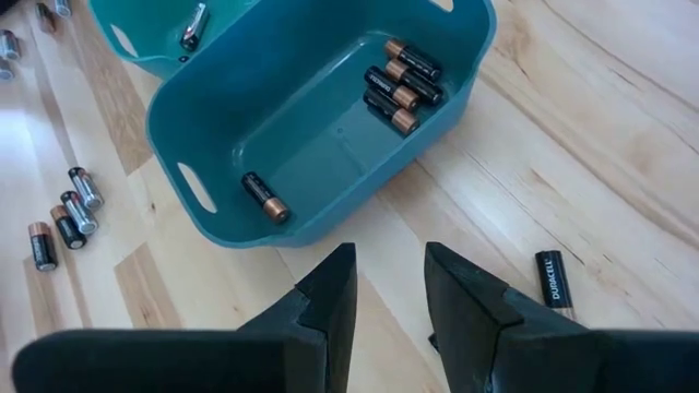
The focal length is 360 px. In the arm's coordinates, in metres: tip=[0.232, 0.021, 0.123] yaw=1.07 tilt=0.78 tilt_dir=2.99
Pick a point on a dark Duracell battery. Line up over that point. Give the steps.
Dark Duracell battery: at (549, 258)
Spot straight below the gripper: (435, 298)
Error right in the image ≈ 0.068 m
Error up in the image ≈ 0.020 m
Image right, in the arm's axes = (cos(yaw), sin(yaw)) = (cos(1.07), sin(1.07)) = (0.480, 0.877)
Image up, in the arm's axes = (-sin(yaw), cos(yaw)) = (-0.877, 0.480)
Move = error right · image right + error up · image up = 0.068 · (0.480, 0.877) + 0.020 · (-0.877, 0.480) = (0.015, 0.069) m
Target = tip + move = (0.232, 0.021) + (0.015, 0.069) = (0.247, 0.090) m
Distance to move = √(0.015² + 0.069²) = 0.071 m
Lined up already (within 0.02 m)? 0.071 ≥ 0.02, so no
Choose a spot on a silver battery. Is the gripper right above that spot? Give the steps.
Silver battery: at (79, 212)
Spot straight below the gripper: (435, 298)
Error right in the image ≈ -0.310 m
Error up in the image ≈ 0.080 m
Image right, in the arm's axes = (cos(yaw), sin(yaw)) = (cos(1.07), sin(1.07)) = (0.480, 0.877)
Image up, in the arm's axes = (-sin(yaw), cos(yaw)) = (-0.877, 0.480)
Move = error right · image right + error up · image up = -0.310 · (0.480, 0.877) + 0.080 · (-0.877, 0.480) = (-0.219, -0.233) m
Target = tip + move = (0.232, 0.021) + (-0.219, -0.233) = (0.013, -0.212) m
Distance to move = √((-0.219)² + (-0.233)²) = 0.320 m
Lined up (within 0.02 m)? 0.320 ≥ 0.02, so no
